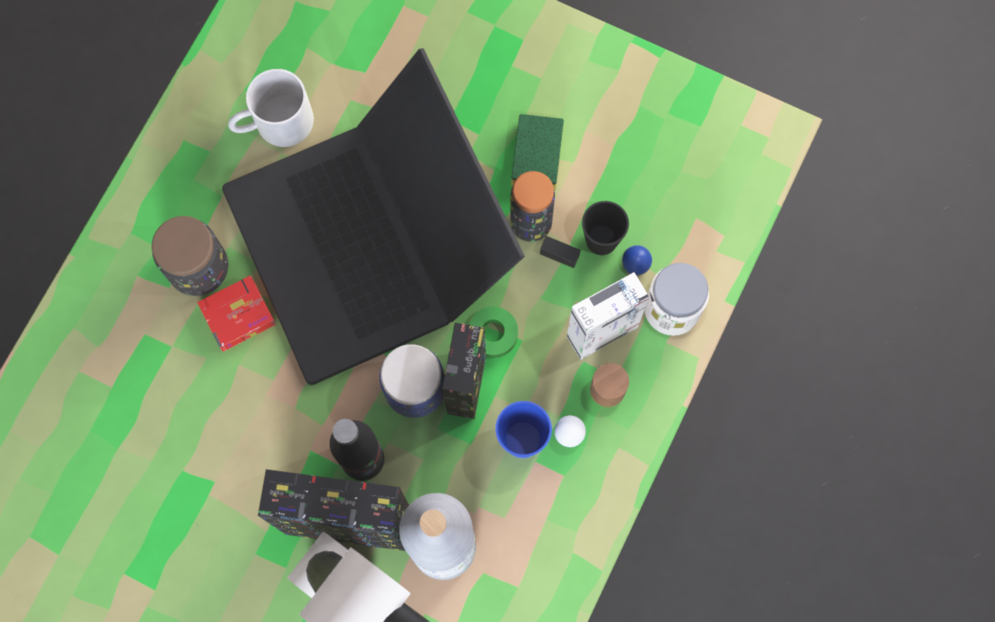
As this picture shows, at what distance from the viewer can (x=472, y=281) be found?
77.59 inches

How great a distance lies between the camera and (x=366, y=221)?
206.9cm

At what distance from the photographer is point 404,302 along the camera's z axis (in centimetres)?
203.8

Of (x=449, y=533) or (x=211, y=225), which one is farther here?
(x=211, y=225)

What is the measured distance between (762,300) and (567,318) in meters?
0.898

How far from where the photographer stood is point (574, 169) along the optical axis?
2.100 metres

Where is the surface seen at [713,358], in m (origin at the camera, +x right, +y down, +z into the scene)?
(0.421, 0.091, 2.810)

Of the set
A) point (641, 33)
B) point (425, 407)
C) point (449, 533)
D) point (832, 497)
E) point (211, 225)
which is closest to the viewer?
point (449, 533)

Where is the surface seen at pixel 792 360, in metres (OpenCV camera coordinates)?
(0.573, 0.096, 2.808)

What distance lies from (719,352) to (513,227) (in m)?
0.887

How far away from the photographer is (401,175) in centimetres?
204.6

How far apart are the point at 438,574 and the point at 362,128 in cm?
66.0

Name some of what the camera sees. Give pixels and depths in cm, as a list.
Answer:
- bottle [438,536]: 167.8 cm
- box [464,370]: 184.7 cm

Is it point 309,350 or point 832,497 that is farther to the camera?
point 832,497

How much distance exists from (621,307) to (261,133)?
0.604 meters

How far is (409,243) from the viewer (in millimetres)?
2061

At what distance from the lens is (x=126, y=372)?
6.655 ft

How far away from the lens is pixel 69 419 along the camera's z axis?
2012 mm
